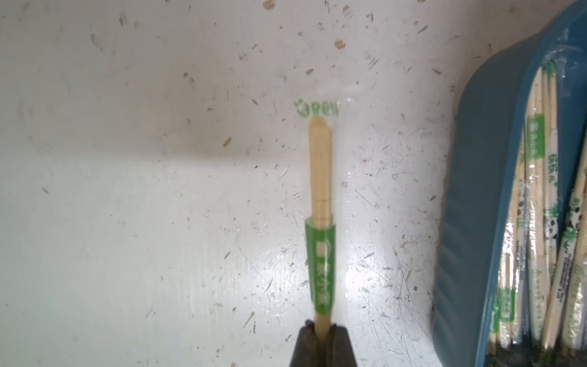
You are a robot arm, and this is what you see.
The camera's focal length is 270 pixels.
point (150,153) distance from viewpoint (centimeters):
17.3
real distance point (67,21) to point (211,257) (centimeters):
14.6
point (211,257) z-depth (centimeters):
18.5
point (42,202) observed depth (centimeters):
17.7
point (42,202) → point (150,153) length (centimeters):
6.9
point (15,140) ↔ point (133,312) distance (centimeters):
11.6
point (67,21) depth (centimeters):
16.0
